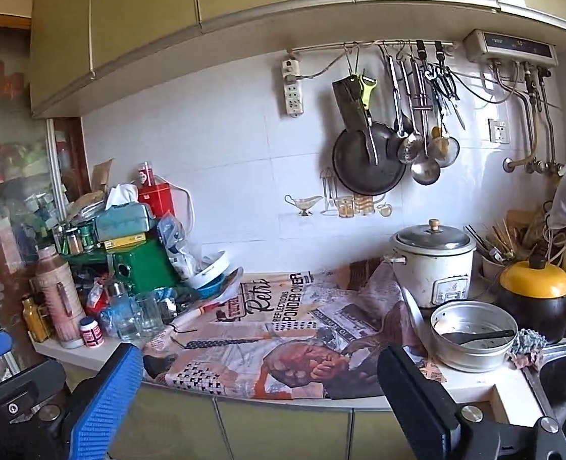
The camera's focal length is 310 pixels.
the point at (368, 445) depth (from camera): 59.3 cm
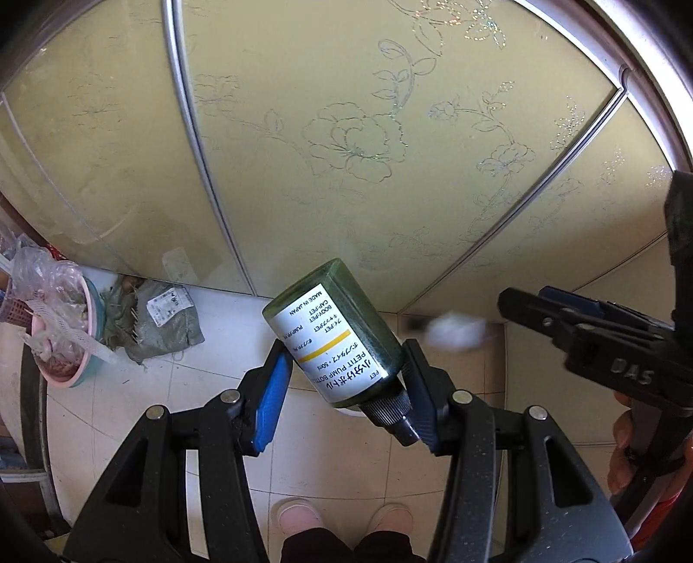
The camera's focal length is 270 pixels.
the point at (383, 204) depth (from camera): 29.7 cm
